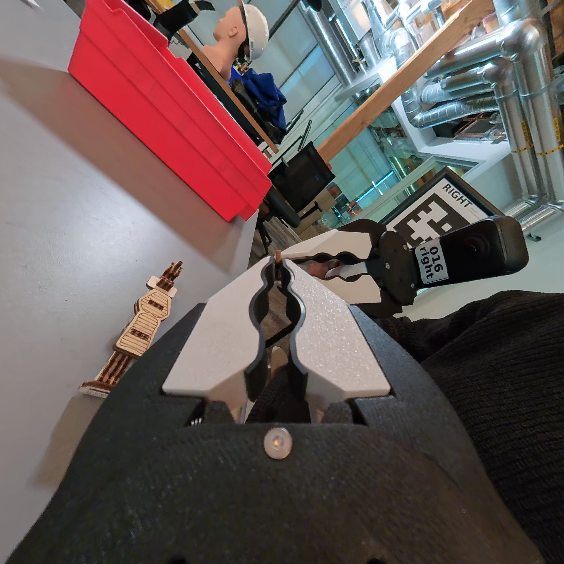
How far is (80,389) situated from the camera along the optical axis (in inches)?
4.56

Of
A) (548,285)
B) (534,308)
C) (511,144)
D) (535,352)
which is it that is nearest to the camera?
(535,352)

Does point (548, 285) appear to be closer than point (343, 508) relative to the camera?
No

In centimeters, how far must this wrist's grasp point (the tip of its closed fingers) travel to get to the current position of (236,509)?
12.4

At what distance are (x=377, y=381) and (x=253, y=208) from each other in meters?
0.36

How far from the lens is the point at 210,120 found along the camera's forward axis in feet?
1.04

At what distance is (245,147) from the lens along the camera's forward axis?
1.673ft

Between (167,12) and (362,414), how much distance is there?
3930mm

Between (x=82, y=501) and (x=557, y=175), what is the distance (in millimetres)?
3343

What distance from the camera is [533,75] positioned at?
171.8cm

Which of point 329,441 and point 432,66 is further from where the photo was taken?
point 432,66

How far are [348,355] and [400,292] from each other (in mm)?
174

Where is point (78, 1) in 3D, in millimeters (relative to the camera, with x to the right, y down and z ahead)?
(-1740, -2394, 2021)

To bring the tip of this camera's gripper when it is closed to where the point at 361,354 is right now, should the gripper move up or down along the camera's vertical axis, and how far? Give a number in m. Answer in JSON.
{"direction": "down", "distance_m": 0.037}

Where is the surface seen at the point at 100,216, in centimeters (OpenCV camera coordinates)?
(-15.4, -5.6, 20.1)

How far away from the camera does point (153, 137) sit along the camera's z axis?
0.33 meters

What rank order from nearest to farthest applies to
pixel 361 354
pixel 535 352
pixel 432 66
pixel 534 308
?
pixel 361 354, pixel 535 352, pixel 534 308, pixel 432 66

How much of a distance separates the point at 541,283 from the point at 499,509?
3.07 meters

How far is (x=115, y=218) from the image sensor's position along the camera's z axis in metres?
0.21

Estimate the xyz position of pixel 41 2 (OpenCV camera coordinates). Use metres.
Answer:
(-0.364, -0.422, 0.357)

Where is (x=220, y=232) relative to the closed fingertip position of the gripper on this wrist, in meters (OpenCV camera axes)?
(-0.095, -0.062, 0.215)

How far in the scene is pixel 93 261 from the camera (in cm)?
17.2

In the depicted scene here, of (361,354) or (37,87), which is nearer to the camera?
(361,354)

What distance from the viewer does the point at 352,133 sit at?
250.8 cm

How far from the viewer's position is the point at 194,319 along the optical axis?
87 mm

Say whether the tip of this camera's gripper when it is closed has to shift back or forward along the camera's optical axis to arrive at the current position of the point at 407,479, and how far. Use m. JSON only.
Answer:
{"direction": "back", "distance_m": 0.107}

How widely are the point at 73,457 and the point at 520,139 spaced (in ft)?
10.83
